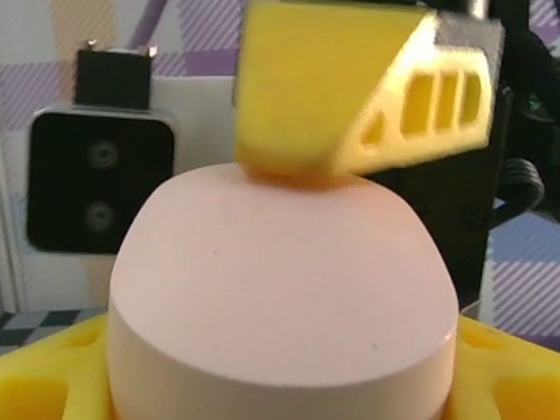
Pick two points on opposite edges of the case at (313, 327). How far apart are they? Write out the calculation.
True span ≈ 3.7 cm
Endpoints: (108, 327), (456, 327)
Span in pixels = 456 − 108 = 348 px
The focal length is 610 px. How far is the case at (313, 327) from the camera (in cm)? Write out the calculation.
Distance from the camera = focal length × true span / span in pixels = 610 × 3.7 / 348 = 6.5 cm
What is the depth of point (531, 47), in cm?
23.8
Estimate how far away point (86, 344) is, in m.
0.076
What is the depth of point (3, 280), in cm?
83.3
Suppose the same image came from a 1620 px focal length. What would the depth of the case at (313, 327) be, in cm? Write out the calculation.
Distance from the camera = focal length × true span / span in pixels = 1620 × 3.7 / 348 = 17.2 cm
